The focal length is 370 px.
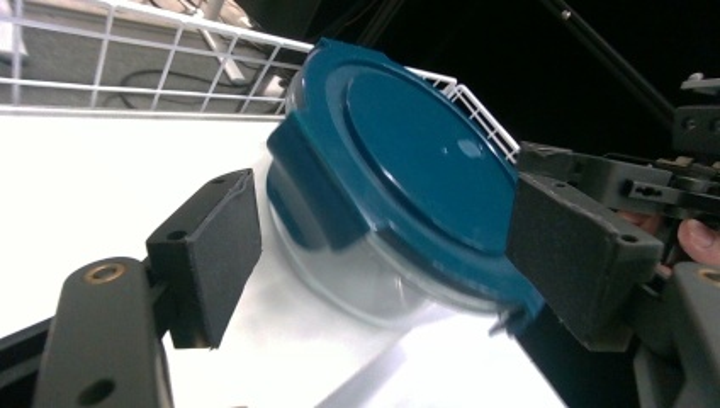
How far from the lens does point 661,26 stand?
684mm

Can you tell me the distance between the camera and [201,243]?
0.252 feet

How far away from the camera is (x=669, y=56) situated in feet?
2.24

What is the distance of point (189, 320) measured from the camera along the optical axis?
0.260 feet

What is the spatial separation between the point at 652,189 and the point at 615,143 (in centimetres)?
66.7

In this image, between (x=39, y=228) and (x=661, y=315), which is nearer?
(x=661, y=315)

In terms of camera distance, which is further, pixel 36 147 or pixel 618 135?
pixel 618 135

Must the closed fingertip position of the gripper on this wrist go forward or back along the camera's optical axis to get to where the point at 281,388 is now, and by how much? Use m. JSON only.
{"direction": "forward", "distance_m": 0.204}

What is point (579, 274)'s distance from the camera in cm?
8.3

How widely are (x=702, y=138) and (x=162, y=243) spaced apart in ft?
1.06

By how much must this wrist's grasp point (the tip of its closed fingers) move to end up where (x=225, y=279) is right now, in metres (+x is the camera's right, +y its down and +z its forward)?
(-0.043, 0.012, -0.022)

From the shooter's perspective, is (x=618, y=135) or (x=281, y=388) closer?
(x=281, y=388)

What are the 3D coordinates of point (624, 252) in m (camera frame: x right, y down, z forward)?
(0.053, 0.010, 0.073)

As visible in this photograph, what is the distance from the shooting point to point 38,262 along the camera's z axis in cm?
27.3

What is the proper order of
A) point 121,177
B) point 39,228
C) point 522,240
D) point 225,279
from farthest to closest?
point 121,177
point 39,228
point 522,240
point 225,279

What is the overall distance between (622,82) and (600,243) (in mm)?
818

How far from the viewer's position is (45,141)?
32.5cm

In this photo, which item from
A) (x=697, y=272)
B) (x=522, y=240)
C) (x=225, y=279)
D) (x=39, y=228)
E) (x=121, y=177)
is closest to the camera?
(x=697, y=272)

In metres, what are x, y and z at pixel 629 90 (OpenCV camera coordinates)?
(0.525, -0.218, 0.705)

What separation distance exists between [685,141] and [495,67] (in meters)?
0.66

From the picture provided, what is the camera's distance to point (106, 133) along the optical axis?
1.203 feet

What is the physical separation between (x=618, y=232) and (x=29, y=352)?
0.371 feet

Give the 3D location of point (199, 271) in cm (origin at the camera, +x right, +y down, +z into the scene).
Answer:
(-3.3, 1.4, 7.6)

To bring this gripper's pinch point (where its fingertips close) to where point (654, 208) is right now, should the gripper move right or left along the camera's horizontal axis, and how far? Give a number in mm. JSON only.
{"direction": "right", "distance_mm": 147}

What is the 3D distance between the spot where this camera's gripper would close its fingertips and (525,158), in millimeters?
192

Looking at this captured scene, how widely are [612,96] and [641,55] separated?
3.44 inches

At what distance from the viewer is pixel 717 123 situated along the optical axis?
0.24 meters
